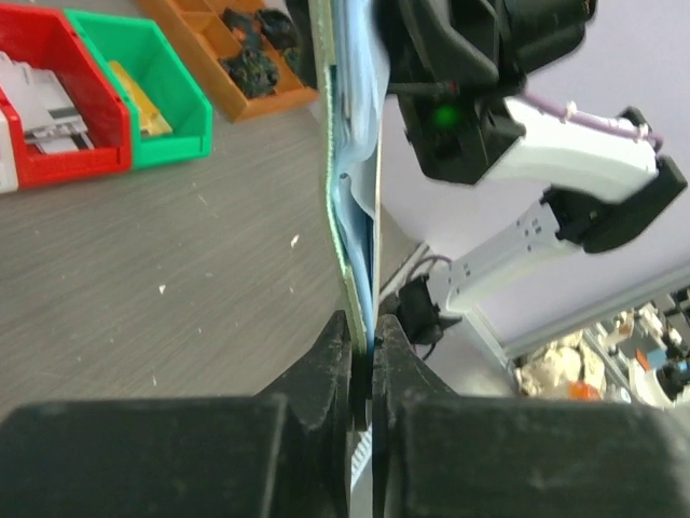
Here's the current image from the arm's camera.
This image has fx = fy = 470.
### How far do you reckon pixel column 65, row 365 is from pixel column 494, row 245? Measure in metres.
0.472

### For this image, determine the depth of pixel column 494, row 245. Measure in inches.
22.3

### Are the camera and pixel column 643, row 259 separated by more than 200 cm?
no

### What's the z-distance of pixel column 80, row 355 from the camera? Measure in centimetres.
44.3

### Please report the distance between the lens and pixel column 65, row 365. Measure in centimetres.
43.1

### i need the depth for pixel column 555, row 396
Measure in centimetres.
84.4

